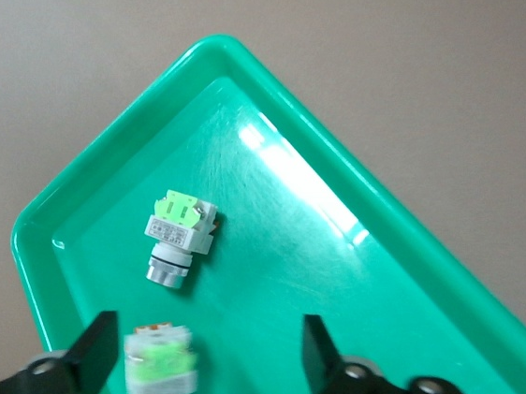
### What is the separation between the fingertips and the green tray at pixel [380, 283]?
The fingertips are 0.106 meters from the green tray at pixel [380, 283].

